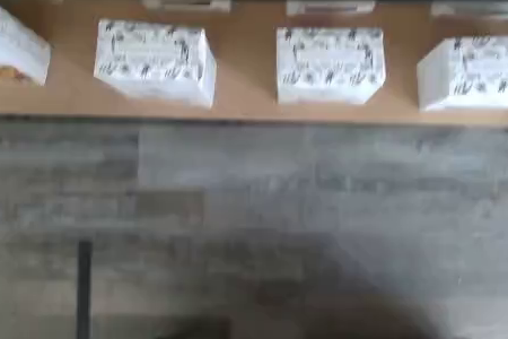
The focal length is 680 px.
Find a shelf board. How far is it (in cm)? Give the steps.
Location: (241, 36)
Opposite edges: (226, 119), (228, 14)
Size in the image = sqrt((228 - 226)**2 + (119 - 14)**2) = 105 px
Actual size ~ 15.1 cm
Depth = focal length * actual size / size in the image = 680 * 15.1 / 105 = 97.8 cm
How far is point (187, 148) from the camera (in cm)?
101.0
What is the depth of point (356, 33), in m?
0.789
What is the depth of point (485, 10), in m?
0.922
